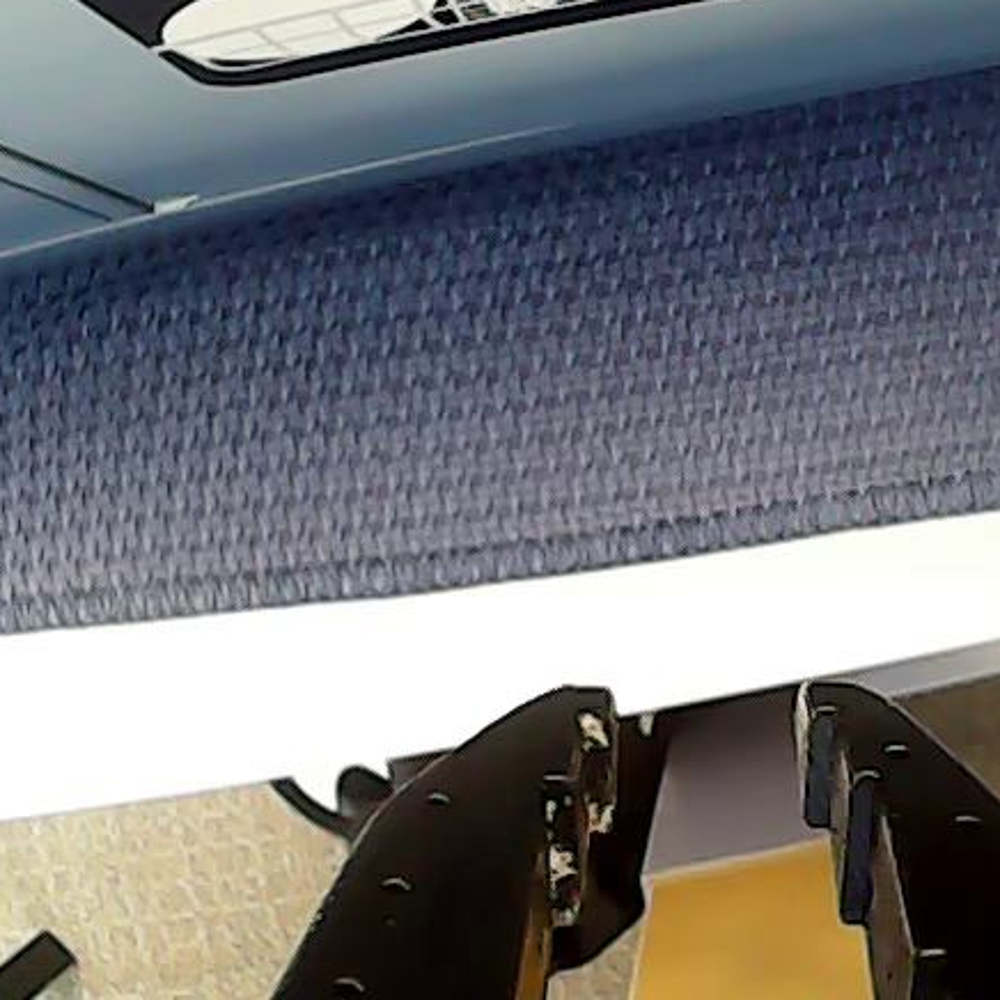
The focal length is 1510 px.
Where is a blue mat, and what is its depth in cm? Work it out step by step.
Location: (620, 338)
Opposite edges: (568, 150), (623, 559)
Apparent span = sqrt((623 - 568)^2 + (559 - 150)^2) = 413 px
True span ≈ 8.3 cm
Distance = focal length * true span / apparent span = 1510 * 8.3 / 413 = 30.3 cm
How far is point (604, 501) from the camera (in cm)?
30.6
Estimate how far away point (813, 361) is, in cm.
30.2
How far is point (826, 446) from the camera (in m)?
0.303
